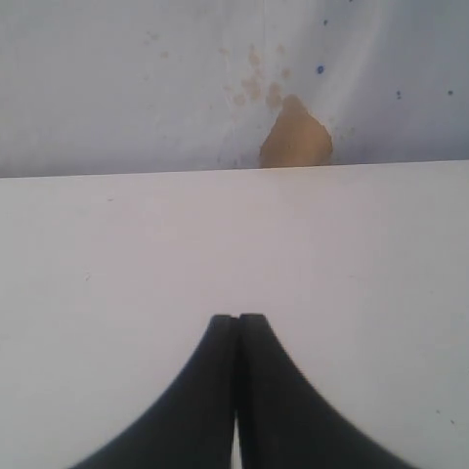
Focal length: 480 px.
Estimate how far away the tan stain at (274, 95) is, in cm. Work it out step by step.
Physical size ≈ 3.9 cm
Edge pixels: (274, 82), (274, 109)
Apparent size = 109 − 82 = 27 px
Distance from the camera = focal length × physical size ÷ apparent size = 480 × 3.9 ÷ 27 = 69.3 cm
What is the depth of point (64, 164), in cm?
75.6
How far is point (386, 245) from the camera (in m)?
0.51
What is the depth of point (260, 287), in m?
0.46
